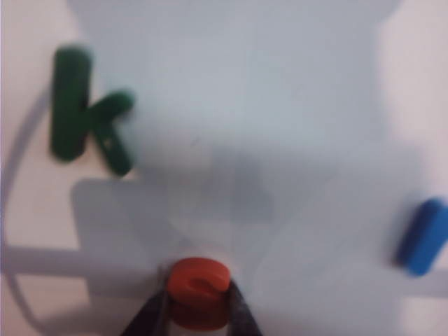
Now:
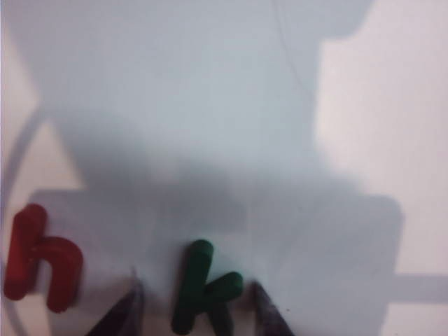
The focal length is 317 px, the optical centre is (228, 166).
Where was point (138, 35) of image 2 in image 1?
out of view
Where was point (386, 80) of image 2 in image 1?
out of view
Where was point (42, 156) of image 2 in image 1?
out of view
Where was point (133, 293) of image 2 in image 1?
on the gripper
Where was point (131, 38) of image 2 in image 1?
out of view
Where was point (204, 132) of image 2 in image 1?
out of view
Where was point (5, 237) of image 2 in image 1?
out of view
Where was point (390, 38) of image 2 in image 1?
out of view
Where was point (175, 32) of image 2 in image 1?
out of view
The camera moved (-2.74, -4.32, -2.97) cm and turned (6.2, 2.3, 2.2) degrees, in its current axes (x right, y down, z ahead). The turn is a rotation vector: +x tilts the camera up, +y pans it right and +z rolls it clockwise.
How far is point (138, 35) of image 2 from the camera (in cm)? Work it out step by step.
Same point in image 1: out of view, so can't triangulate
Depth: about 8.0 cm
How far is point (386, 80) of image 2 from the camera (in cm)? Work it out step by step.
Same point in image 1: out of view, so can't triangulate
Depth: about 8.2 cm
